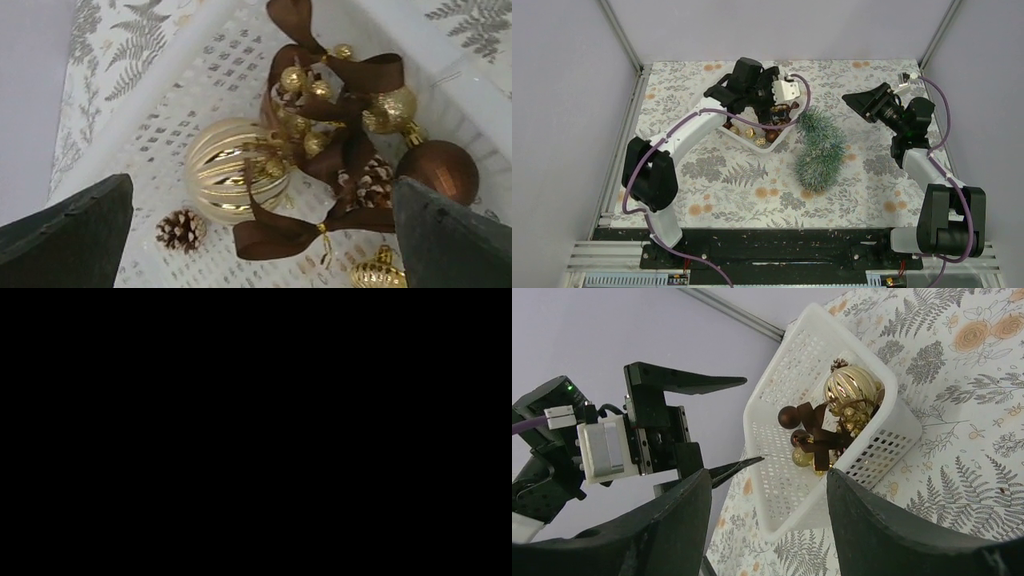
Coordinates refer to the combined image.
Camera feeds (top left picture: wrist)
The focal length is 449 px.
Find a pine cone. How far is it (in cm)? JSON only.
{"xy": [179, 229], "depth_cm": 36.3}
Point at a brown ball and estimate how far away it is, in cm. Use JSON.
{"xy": [437, 170], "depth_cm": 25.5}
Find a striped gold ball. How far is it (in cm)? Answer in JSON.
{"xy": [230, 170], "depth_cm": 28.8}
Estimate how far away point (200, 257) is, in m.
0.40
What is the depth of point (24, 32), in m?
0.43
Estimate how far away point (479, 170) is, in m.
0.27
